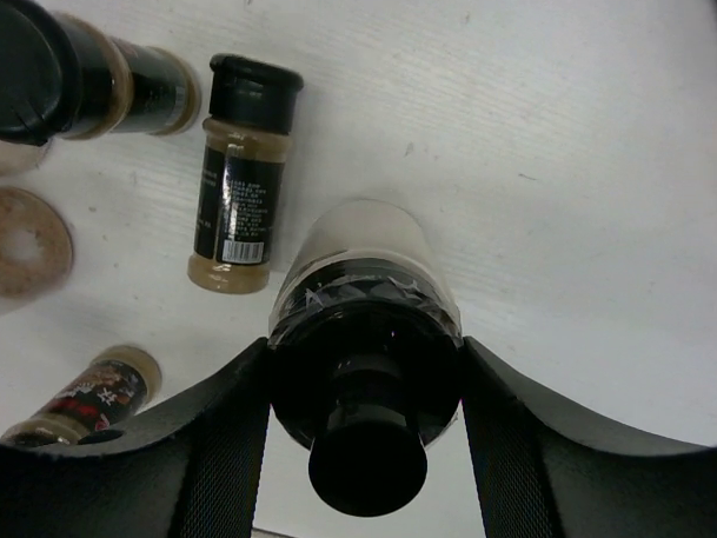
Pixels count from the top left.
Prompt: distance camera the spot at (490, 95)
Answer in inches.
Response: 8.8 inches

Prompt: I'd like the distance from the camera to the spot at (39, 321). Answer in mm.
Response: 269 millimetres

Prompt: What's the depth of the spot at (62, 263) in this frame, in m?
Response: 0.256 metres

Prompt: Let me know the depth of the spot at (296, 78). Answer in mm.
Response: 203 millimetres

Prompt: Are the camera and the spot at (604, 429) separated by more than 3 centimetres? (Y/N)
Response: Y

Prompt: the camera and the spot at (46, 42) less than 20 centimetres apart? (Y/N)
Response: Y

